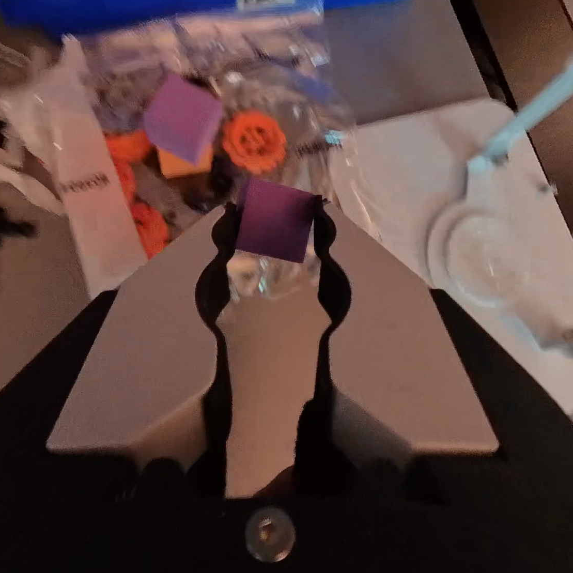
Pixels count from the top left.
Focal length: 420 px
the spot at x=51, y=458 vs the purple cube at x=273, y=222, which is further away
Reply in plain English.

Of the spot at x=51, y=458 and the purple cube at x=273, y=222, the more distant from the viewpoint is the purple cube at x=273, y=222.

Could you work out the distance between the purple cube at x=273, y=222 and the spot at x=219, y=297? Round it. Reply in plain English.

The Euclidean distance from the purple cube at x=273, y=222 to the spot at x=219, y=297 measures 0.05 m.

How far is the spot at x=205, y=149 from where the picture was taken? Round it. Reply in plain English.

The estimated depth of the spot at x=205, y=149 from the camera is 0.20 m.

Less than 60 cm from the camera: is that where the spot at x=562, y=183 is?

yes

